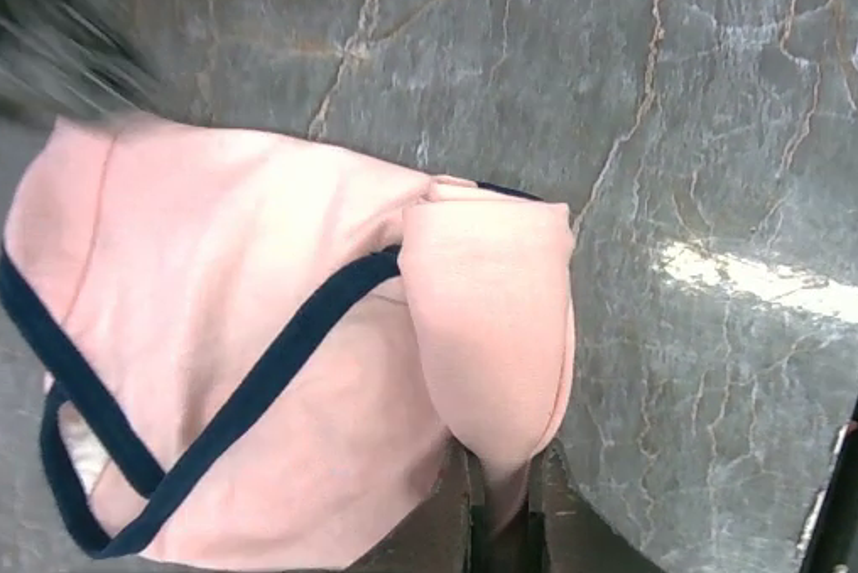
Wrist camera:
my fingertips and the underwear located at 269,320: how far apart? Right now, the underwear located at 269,320 is 66 mm from the gripper tips.
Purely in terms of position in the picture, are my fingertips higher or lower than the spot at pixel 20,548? The fingertips are higher in the picture.
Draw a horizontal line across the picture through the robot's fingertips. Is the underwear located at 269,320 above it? Yes.
